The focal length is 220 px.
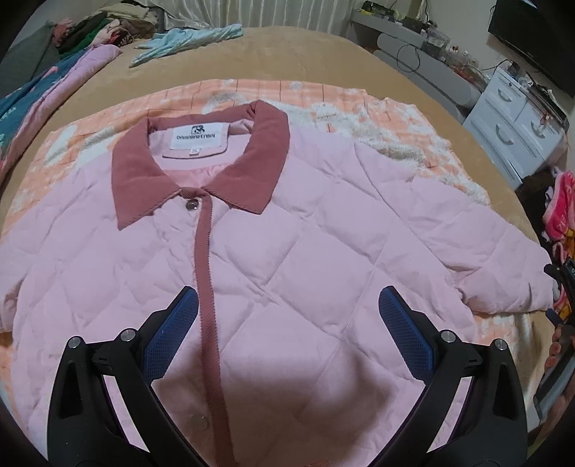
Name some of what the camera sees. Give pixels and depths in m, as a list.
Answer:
- bed (306, 50): 0.610 m
- jacket (288, 252): 0.185 m
- blanket (359, 97): 0.376 m

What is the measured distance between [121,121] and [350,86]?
1.693 feet

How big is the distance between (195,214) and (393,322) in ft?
0.595

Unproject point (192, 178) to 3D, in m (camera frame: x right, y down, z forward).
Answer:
(-0.101, -0.054, 0.217)

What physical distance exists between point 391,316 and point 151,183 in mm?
240

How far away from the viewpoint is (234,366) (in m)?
0.133

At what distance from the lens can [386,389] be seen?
128 mm

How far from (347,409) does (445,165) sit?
1.331 feet

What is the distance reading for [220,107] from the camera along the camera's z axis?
1.067ft

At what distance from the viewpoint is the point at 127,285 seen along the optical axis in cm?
15.1

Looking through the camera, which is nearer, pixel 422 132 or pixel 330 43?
pixel 422 132

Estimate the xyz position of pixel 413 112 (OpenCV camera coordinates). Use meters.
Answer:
(0.310, -0.285, 0.422)

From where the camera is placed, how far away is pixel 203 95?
1.091ft

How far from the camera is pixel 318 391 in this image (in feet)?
0.417

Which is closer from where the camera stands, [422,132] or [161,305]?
[161,305]

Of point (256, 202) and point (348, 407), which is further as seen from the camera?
point (256, 202)

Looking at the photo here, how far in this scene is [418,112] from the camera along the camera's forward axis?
0.429m

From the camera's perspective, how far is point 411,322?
7.4 cm
